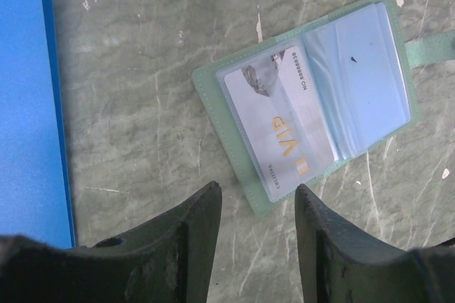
- Should the TCP slide left or right to align with the sage-green card holder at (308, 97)?
- right
- Is the pale credit card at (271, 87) left or right of the gripper, and by how much?
- 0.7 centimetres right
- camera to the pale credit card distance pls
- approx. 19.0 centimetres
